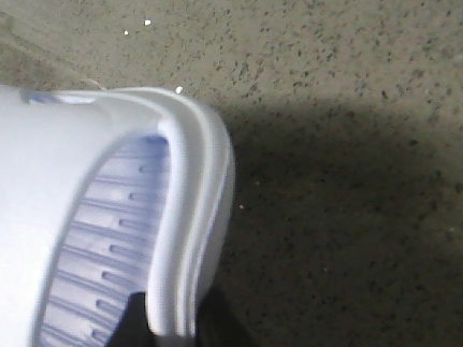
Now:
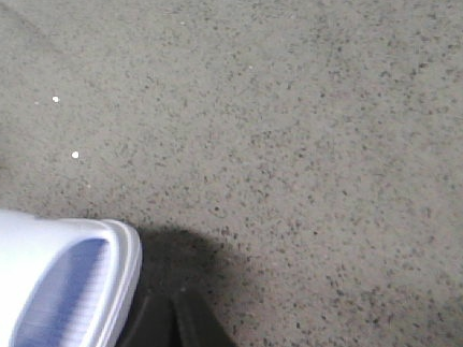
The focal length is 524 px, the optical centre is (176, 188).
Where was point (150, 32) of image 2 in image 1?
out of view
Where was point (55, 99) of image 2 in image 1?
[146, 22]
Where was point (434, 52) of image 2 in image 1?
out of view
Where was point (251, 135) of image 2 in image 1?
[462, 7]
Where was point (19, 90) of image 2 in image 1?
[106, 21]
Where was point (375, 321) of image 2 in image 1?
out of view
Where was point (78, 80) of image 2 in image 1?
out of view
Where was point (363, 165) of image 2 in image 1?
out of view
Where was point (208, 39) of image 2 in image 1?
out of view
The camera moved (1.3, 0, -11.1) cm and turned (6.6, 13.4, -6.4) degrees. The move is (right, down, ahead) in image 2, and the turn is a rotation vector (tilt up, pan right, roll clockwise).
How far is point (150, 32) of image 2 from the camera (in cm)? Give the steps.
In image 1: out of view, so can't triangulate
Estimated depth ≈ 43.9 cm
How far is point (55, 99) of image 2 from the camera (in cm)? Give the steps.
In image 1: (146, 22)
Lens distortion: small
Without the rotation = (146, 22) rotated by (-6.6, -13.4, 6.4) degrees = (38, 72)
Disparity in y = 72 - 99 = -27 px
Pixels from centre = 72 - 188 = -116 px
Depth = (focal length × move down - pixels from centre × move ahead) / disparity = (524 × 0 - (-116) × (-11.1)) / (-27) = (0 - 1287.6) / (-27) = -1287.6 / (-27) = 47.7 cm
